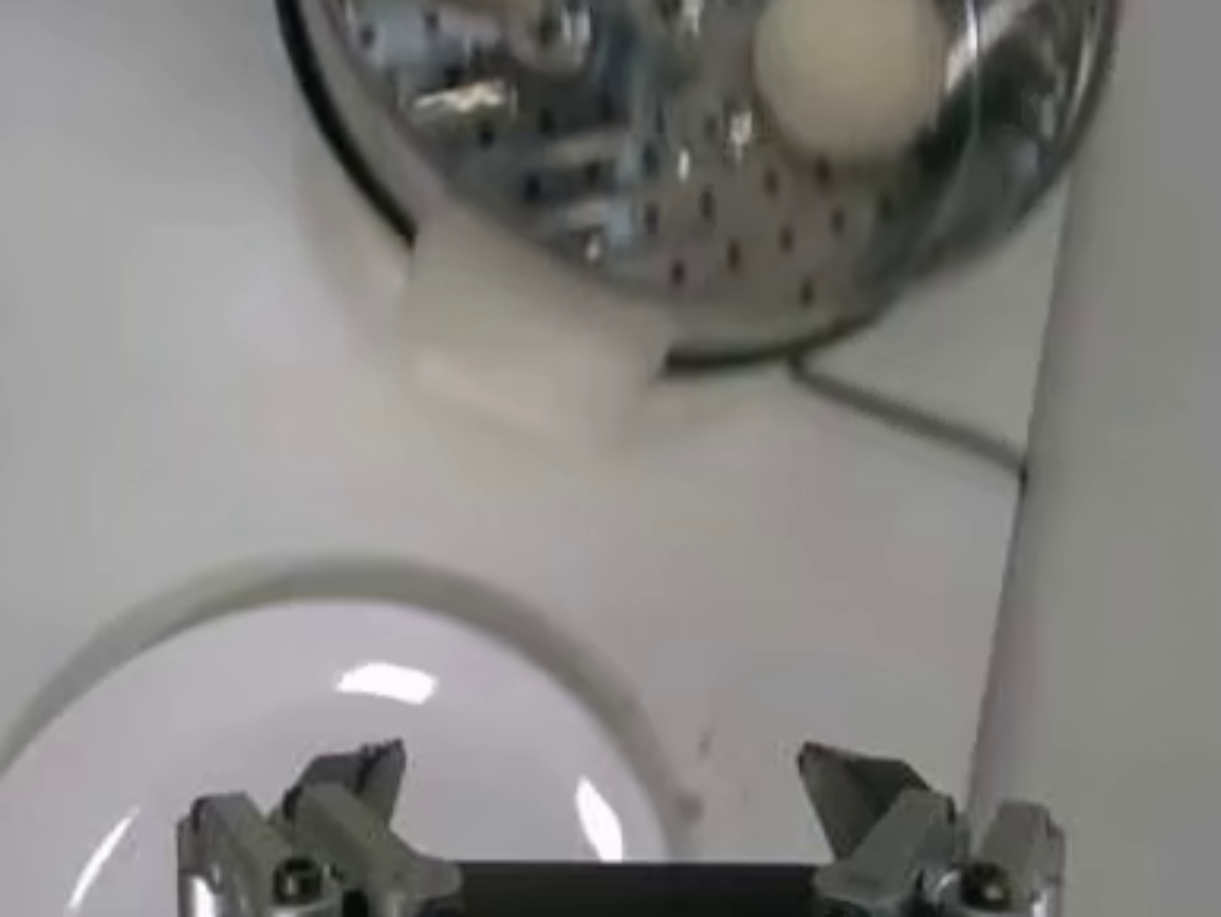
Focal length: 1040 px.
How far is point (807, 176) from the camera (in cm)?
40.9
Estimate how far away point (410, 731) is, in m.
0.47
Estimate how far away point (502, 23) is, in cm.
38.6
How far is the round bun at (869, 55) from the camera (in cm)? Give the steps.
True span ≈ 6.9 cm
Endpoints: (756, 55), (946, 55)
Span in the image = 946 - 756 = 190 px
Depth = focal length · true span / span in the image = 1040 · 6.9 / 190 = 37.8 cm
